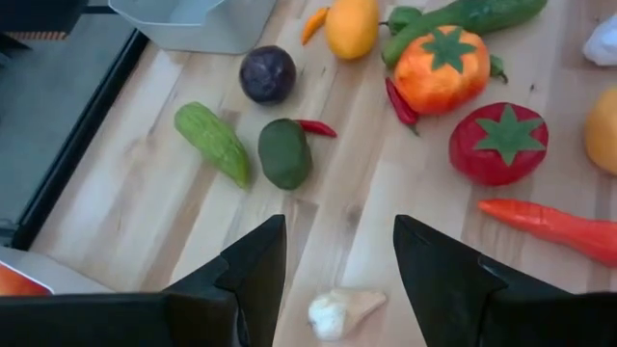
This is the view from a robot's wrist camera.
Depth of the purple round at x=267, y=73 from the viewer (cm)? 33.6 cm.
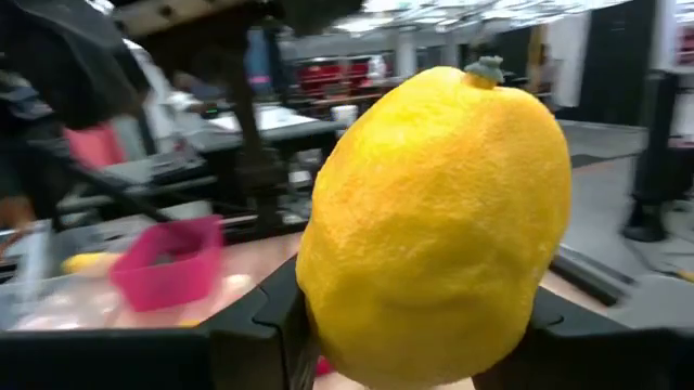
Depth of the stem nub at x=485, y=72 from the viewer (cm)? 6.2 cm.
